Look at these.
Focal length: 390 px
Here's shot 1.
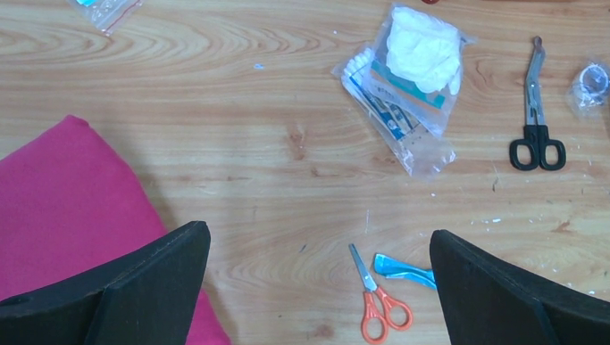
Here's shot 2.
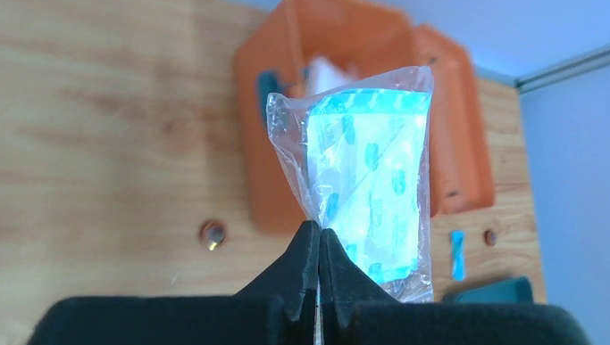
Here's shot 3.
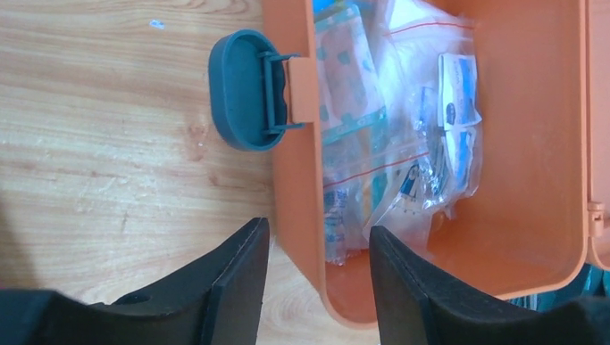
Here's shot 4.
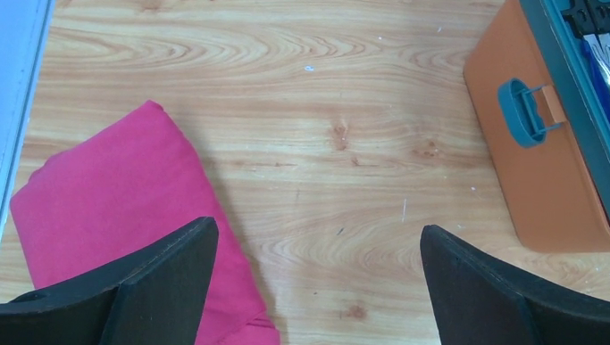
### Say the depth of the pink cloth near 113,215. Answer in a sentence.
Its depth is about 32.0 centimeters.

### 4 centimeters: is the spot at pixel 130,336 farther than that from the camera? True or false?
True.

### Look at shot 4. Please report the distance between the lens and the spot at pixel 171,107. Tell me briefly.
Around 40.2 centimeters.

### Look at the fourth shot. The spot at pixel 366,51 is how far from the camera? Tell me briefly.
About 40.7 centimeters.

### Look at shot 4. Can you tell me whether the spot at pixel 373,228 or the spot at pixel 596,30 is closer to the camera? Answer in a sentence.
Pretty sure it's the spot at pixel 596,30.

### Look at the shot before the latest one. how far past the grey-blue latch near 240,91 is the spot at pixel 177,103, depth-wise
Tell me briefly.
Roughly 11.7 centimeters farther from the camera.

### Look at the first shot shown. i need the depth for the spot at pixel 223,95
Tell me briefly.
Depth: 35.5 centimeters.

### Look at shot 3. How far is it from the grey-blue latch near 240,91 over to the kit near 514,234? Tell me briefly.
Just about 20.3 centimeters.

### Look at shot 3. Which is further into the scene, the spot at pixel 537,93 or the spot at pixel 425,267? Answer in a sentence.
The more distant is the spot at pixel 537,93.

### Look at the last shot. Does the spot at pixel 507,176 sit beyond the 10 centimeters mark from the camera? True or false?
True.

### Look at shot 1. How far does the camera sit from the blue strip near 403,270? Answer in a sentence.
That's 34.6 centimeters.

